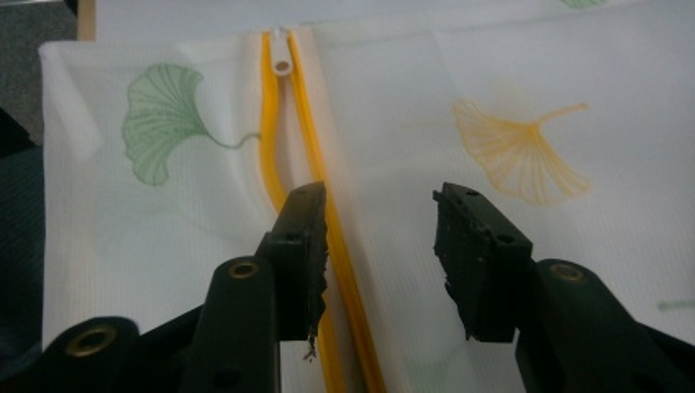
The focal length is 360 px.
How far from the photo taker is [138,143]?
0.405 ft

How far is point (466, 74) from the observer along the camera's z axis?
0.513 feet

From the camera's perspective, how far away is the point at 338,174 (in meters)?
0.12

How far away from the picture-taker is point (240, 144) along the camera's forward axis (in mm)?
125

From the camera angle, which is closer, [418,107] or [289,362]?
[289,362]

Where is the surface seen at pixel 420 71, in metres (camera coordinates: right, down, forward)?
(0.032, -0.054, 0.154)

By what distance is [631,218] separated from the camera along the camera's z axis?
0.463 feet

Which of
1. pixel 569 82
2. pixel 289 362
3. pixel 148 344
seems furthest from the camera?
pixel 569 82

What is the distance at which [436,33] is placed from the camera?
0.16 m

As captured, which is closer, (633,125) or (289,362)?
(289,362)

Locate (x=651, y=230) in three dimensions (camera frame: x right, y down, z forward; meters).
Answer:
(0.120, 0.013, 0.140)

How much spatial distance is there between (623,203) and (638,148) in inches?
1.14

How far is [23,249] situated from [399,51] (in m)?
0.22

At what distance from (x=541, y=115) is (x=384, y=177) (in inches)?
3.19

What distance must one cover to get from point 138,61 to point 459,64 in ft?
0.44

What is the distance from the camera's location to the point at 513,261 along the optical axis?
7.0cm

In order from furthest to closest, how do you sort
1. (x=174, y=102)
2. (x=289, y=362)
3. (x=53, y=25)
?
(x=53, y=25), (x=174, y=102), (x=289, y=362)

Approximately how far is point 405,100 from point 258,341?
0.376 ft

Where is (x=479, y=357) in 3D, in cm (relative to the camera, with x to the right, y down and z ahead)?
(3.6, 4.4, 9.7)

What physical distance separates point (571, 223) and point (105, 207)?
157 mm

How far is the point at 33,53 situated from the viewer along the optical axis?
983mm

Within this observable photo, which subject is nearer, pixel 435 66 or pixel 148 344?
pixel 148 344

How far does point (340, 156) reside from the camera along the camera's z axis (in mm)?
126
